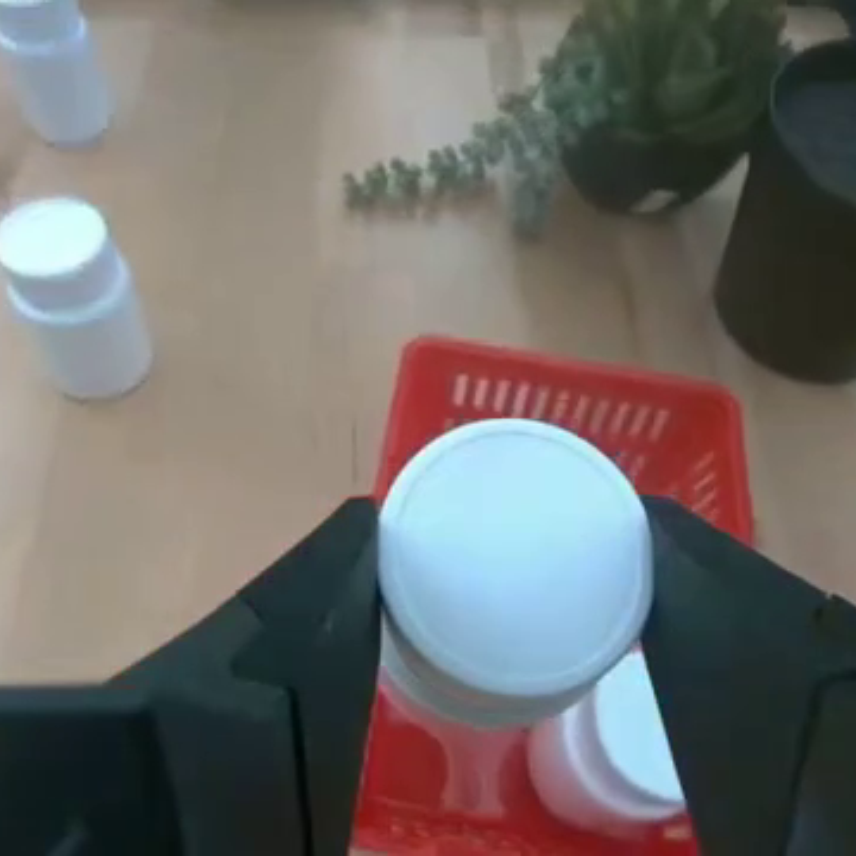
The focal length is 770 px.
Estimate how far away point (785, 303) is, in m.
0.306
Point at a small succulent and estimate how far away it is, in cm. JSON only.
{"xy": [664, 84], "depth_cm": 30.7}
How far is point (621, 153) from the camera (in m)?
0.334
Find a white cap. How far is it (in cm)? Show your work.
Location: (514, 552)
Opposite edges: (507, 419), (522, 723)
Size in the image = sqrt((522 - 507)^2 + (723 - 419)^2) = 304 px
Physical size ≈ 3.8 cm
Depth = focal length * physical size / size in the image = 770 * 3.8 / 304 = 9.6 cm
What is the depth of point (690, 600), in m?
0.085
